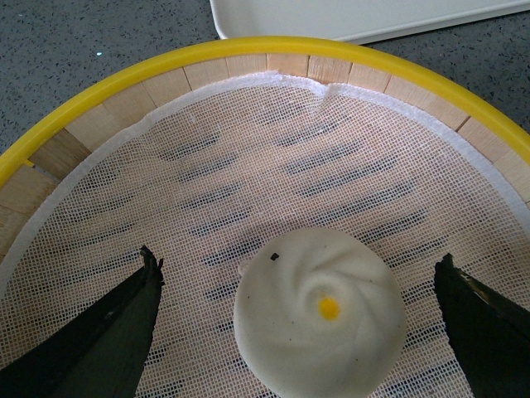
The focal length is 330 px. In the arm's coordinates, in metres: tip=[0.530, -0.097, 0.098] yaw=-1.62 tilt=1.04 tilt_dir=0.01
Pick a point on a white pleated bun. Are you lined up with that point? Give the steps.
White pleated bun: pixel (320, 323)
Going straight down, the gripper lands at: (293, 273)
Gap right in the image ≈ 0.007 m
Gap up in the image ≈ -0.016 m
Image right, in the arm's axes = (cos(yaw), sin(yaw)) = (cos(-1.62), sin(-1.62)) = (-0.049, -0.999)
Image up, in the arm's axes = (-sin(yaw), cos(yaw)) = (0.999, -0.049)
Move = gap right × image right + gap up × image up = 0.007 × (-0.049, -0.999) + (-0.016) × (0.999, -0.049) = (-0.016, -0.006) m
New position = tip + move = (0.530, -0.097) + (-0.016, -0.006) = (0.514, -0.103) m
Distance to move = √((-0.016)² + (-0.006)²) = 0.017 m
Lined up (within 0.02 m)? 0.017 < 0.02, so yes
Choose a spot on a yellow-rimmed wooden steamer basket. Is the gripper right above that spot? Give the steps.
Yellow-rimmed wooden steamer basket: pixel (108, 92)
Going straight down, the gripper lands at: (293, 273)
Gap right in the image ≈ -0.066 m
Gap up in the image ≈ 0.064 m
Image right, in the arm's axes = (cos(yaw), sin(yaw)) = (cos(-1.62), sin(-1.62)) = (-0.049, -0.999)
Image up, in the arm's axes = (-sin(yaw), cos(yaw)) = (0.999, -0.049)
Move = gap right × image right + gap up × image up = -0.066 × (-0.049, -0.999) + 0.064 × (0.999, -0.049) = (0.067, 0.063) m
New position = tip + move = (0.530, -0.097) + (0.067, 0.063) = (0.597, -0.034) m
Distance to move = √(0.067² + 0.063²) = 0.092 m
Lined up (within 0.02 m)? 0.092 ≥ 0.02, so no
